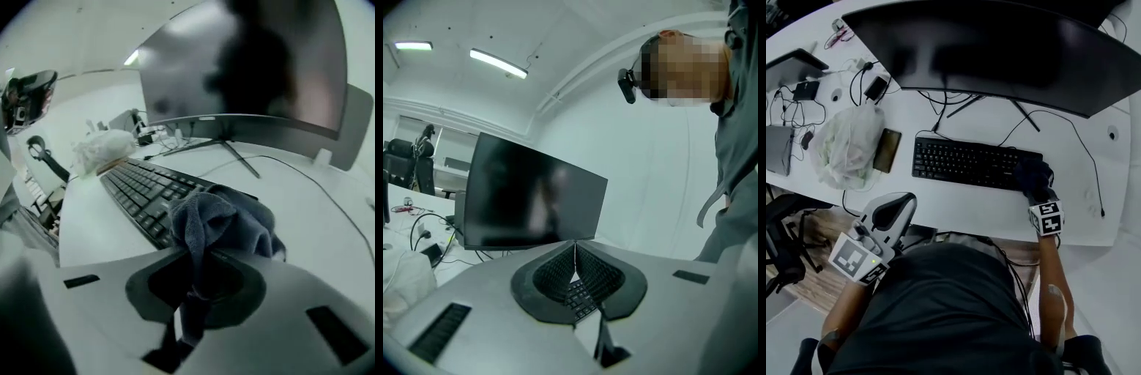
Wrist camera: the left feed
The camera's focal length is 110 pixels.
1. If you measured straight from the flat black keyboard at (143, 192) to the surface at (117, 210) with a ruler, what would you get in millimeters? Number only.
74
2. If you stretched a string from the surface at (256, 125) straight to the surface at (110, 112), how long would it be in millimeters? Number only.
4267
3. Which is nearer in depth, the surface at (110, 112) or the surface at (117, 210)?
surface at (117, 210)
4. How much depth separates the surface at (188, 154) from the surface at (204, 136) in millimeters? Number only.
91
